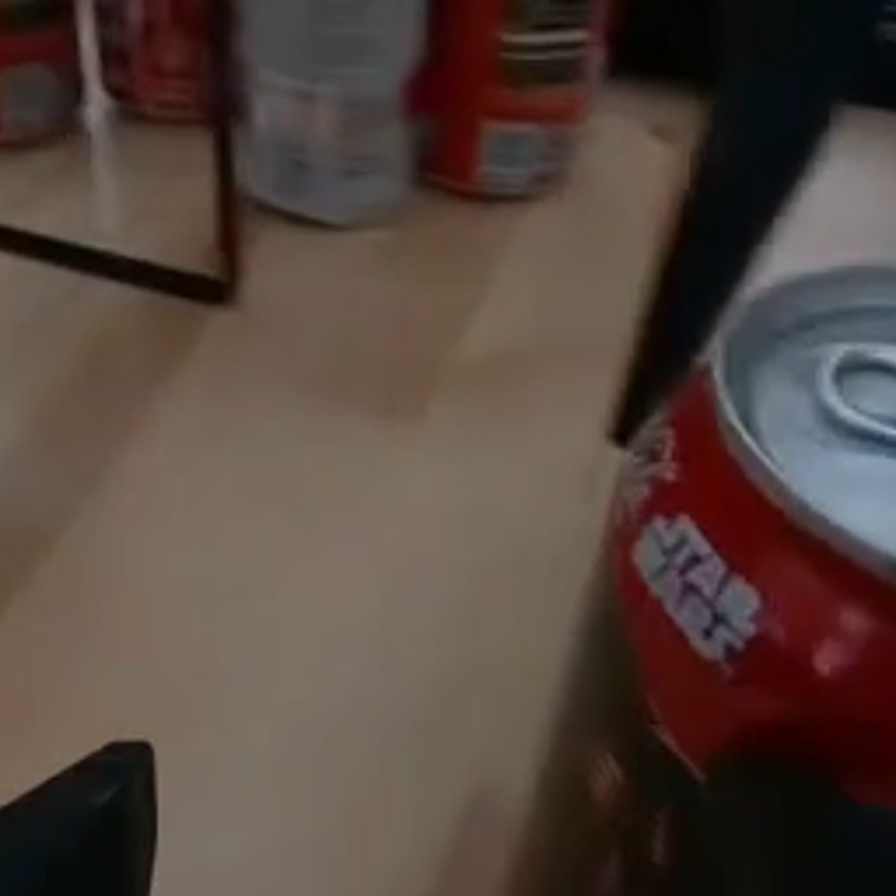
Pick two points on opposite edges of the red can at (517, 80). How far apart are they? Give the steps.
Actual size ≈ 5.7 cm
Opposite edges: (418, 80), (596, 80)
Size in the image = 596 - 418 = 178 px
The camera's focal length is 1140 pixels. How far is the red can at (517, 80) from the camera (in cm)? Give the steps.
Distance from the camera = focal length * actual size / size in the image = 1140 * 5.7 / 178 = 36.5 cm
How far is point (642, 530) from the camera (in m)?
0.116
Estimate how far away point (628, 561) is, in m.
0.118
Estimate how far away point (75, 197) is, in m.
0.381
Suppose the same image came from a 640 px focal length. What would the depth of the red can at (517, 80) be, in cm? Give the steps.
Distance from the camera = focal length * actual size / size in the image = 640 * 5.7 / 178 = 20.5 cm
